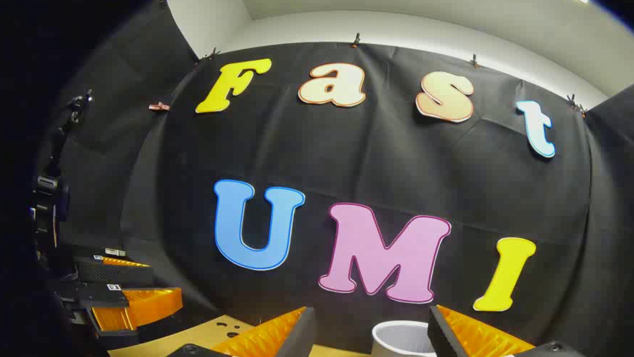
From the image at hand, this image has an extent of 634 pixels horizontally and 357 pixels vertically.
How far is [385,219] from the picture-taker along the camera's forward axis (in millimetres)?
546

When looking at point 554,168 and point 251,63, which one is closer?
point 554,168

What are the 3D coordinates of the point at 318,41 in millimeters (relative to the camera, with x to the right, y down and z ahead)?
(-33, -542, 672)

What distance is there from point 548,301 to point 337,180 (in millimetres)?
843

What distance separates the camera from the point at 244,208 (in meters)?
0.659

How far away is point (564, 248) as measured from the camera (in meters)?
0.358

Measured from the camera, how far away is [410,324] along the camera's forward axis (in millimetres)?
418

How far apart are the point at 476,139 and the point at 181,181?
0.938 metres

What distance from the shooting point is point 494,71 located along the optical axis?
0.497 metres

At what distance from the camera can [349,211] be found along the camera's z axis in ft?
1.878

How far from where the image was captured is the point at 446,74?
534 millimetres

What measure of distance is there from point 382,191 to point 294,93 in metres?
0.413

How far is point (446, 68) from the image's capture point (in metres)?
0.540

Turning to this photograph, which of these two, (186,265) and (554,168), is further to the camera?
(186,265)

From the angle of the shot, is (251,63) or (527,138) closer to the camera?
(527,138)

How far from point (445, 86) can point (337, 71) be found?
1.029 ft

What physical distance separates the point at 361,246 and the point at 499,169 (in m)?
0.446

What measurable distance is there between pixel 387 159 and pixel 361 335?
23.65 inches

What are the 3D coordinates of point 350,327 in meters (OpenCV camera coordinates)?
(0.075, 0.508, 0.555)

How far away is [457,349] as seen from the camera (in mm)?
59

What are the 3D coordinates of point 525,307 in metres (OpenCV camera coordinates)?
(0.628, 0.446, 0.378)
